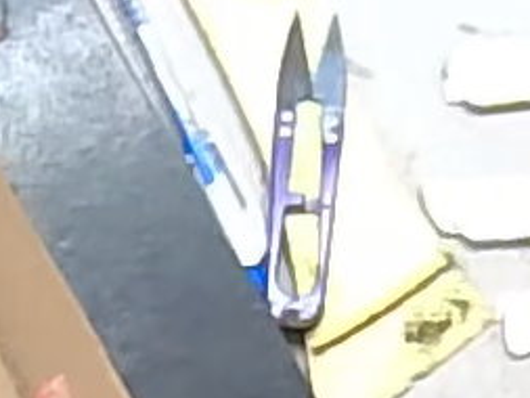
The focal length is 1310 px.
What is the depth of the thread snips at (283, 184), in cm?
40.7
